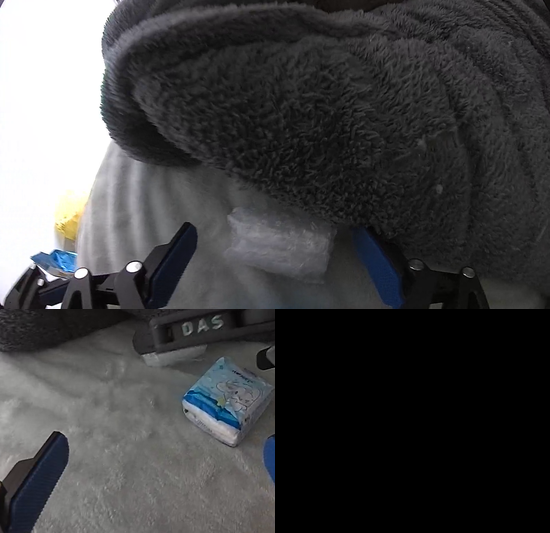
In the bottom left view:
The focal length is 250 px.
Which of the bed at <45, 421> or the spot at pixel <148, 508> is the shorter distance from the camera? the spot at pixel <148, 508>
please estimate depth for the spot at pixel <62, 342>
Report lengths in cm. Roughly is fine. 23 cm
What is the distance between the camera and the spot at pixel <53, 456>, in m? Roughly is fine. 0.11 m
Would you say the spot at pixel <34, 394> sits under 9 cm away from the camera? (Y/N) N
